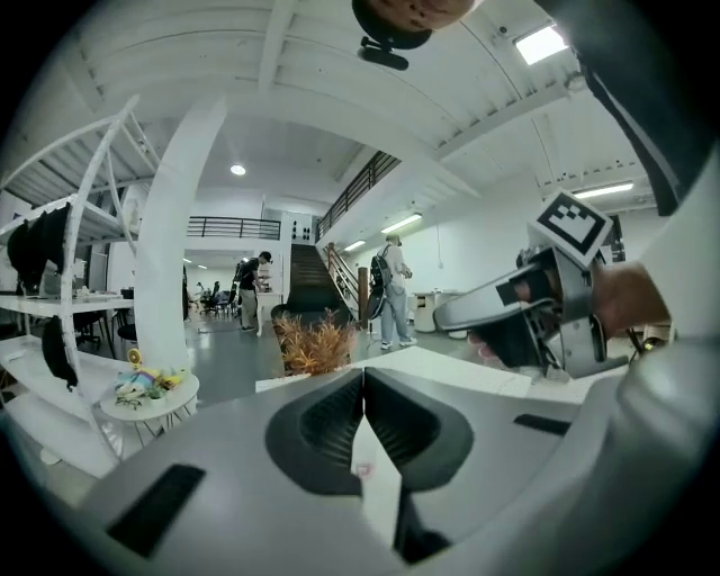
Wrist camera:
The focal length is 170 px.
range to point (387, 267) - 7.1 feet
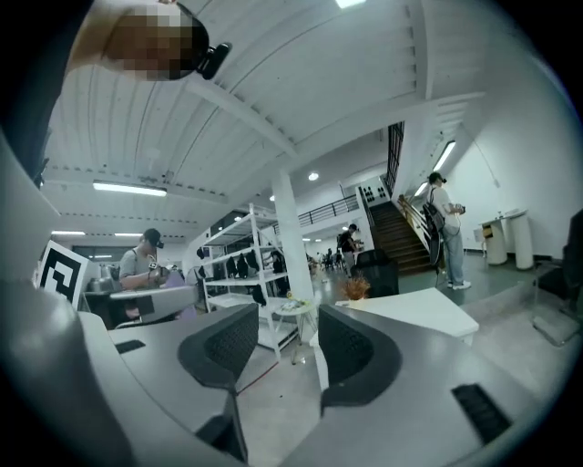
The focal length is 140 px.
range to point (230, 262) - 6.0 feet
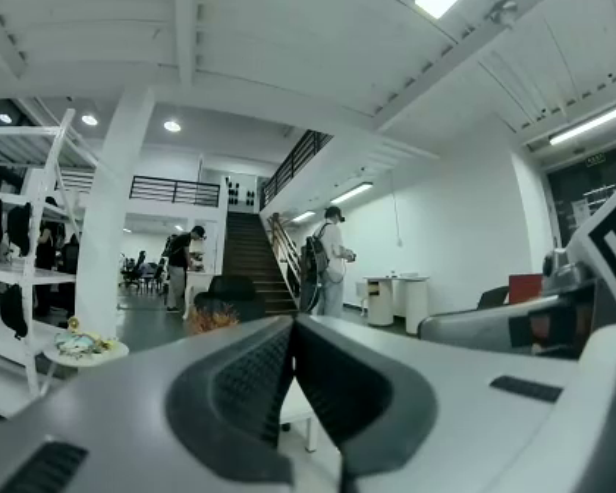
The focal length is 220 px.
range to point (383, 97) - 6.2 feet
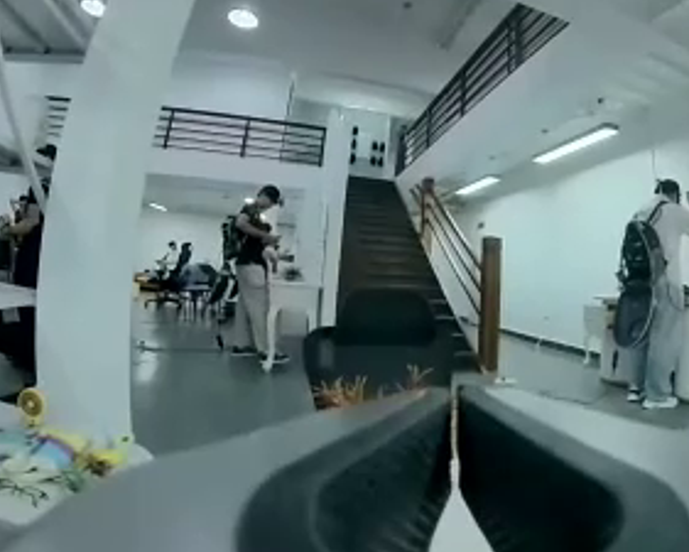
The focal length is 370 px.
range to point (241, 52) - 20.4 feet
